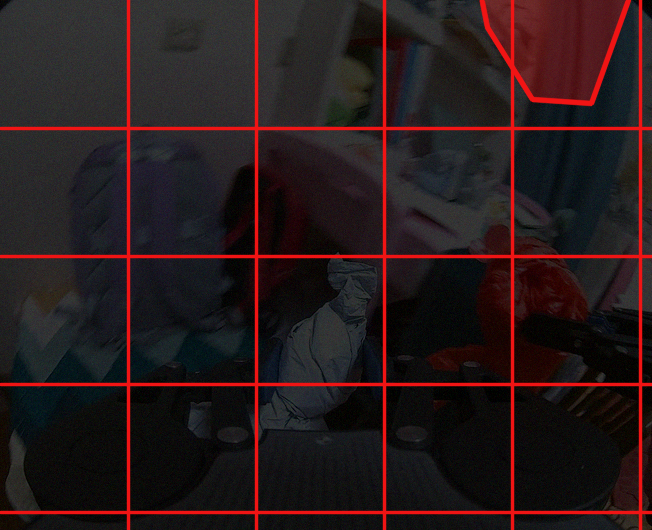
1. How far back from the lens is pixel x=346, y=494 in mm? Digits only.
43
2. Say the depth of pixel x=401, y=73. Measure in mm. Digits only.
606
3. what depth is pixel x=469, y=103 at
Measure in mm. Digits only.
1097
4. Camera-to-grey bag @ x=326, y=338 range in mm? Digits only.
131
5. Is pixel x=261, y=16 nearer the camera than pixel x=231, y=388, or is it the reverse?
pixel x=231, y=388
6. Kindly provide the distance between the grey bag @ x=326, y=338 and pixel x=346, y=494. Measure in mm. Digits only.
89
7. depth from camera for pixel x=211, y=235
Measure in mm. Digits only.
645
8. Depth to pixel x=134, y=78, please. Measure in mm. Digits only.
478
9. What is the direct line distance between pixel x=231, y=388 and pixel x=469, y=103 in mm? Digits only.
1450
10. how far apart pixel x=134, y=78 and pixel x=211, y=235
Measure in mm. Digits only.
424
